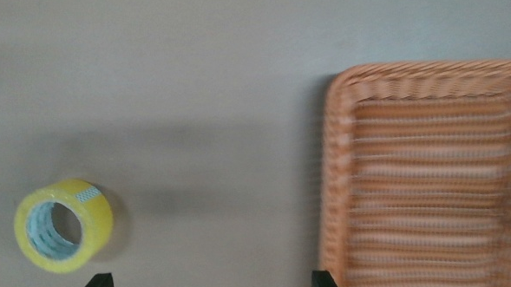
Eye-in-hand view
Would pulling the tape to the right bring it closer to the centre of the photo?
yes

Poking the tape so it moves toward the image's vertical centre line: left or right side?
left

